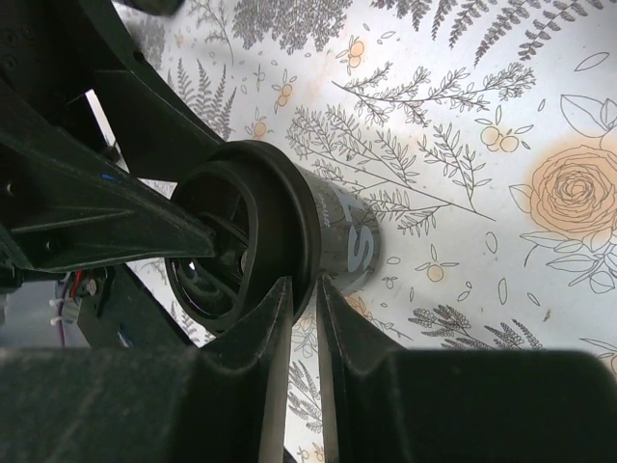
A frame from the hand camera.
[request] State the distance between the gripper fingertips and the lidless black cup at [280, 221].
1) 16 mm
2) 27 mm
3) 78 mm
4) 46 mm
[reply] 2
